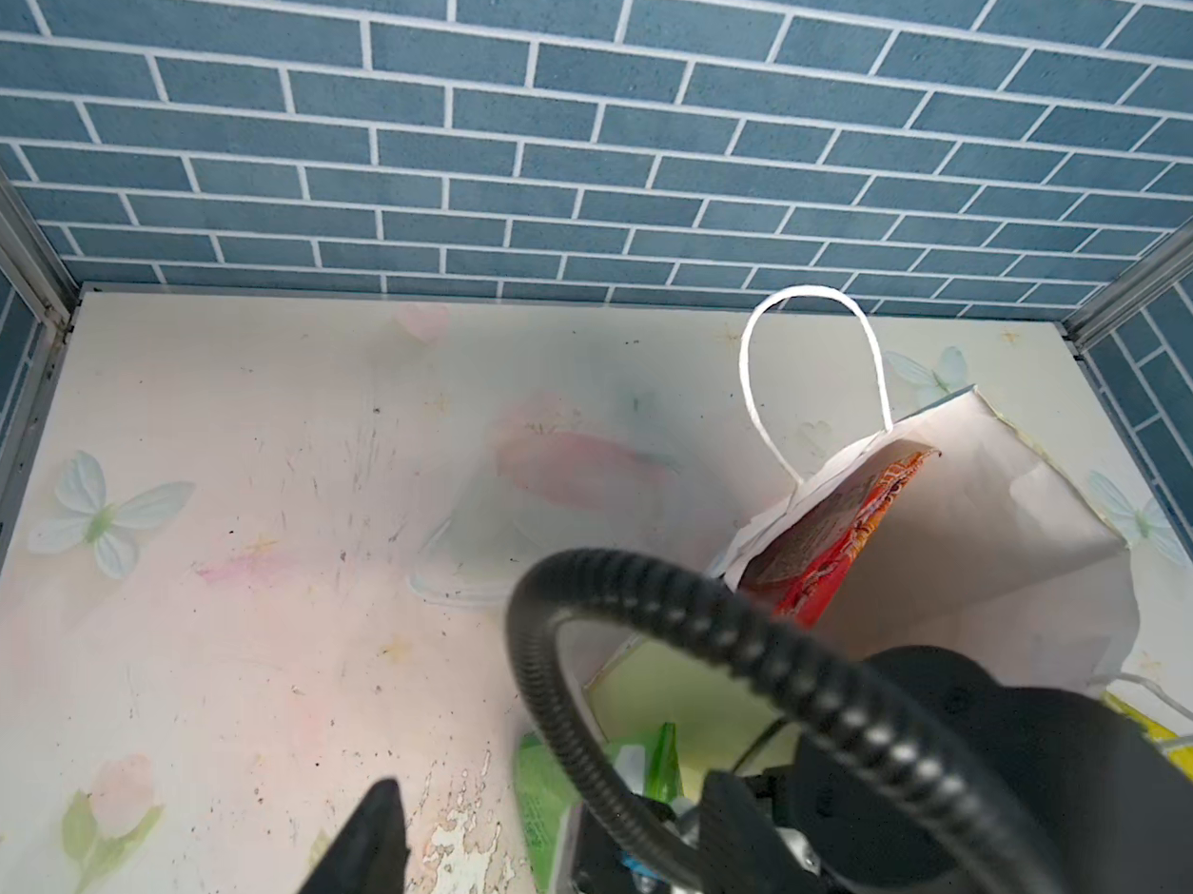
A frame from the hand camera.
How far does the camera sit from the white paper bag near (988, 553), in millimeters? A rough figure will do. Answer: Along the camera's viewing axis, the white paper bag near (988, 553) is 397 millimeters out.
